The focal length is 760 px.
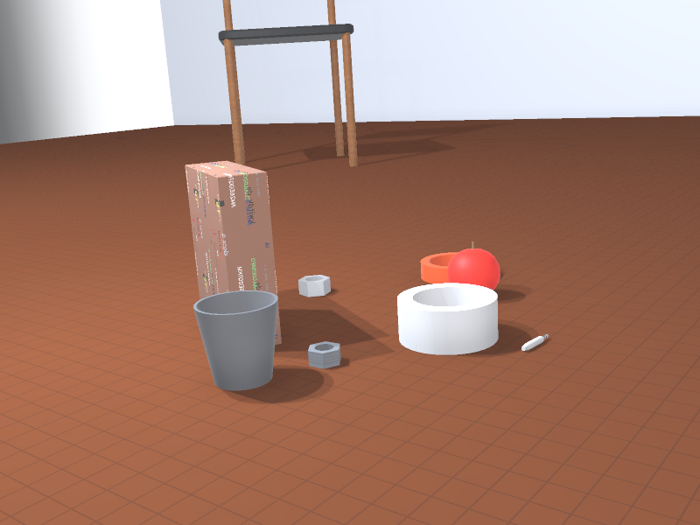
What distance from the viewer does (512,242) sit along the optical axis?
4.261 ft

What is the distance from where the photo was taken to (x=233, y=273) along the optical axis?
828 millimetres

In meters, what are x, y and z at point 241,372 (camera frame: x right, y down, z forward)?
(-0.105, 0.106, 0.735)

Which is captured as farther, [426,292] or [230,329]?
[426,292]

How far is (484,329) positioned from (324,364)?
0.174 metres

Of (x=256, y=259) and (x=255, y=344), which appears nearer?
(x=255, y=344)

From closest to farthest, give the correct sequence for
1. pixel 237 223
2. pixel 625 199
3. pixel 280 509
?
pixel 280 509
pixel 237 223
pixel 625 199

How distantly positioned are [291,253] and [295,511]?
2.689 ft

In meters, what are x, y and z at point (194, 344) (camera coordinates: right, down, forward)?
(-0.181, 0.095, 0.885)

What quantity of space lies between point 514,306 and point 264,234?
1.091ft

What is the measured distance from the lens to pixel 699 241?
1.223 metres

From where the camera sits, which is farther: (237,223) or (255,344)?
(237,223)

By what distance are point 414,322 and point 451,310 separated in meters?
0.044

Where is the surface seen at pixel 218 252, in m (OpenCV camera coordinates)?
(-0.147, -0.011, 0.850)

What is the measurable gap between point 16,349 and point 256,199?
0.353 meters

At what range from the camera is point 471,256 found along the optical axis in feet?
3.191

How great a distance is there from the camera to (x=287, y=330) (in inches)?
36.00

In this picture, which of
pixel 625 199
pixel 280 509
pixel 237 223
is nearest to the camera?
pixel 280 509

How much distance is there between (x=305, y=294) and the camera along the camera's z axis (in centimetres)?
105.2

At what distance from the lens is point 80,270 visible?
50.81 inches

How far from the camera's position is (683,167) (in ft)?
6.757

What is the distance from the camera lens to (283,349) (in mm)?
850

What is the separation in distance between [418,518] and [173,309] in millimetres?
603
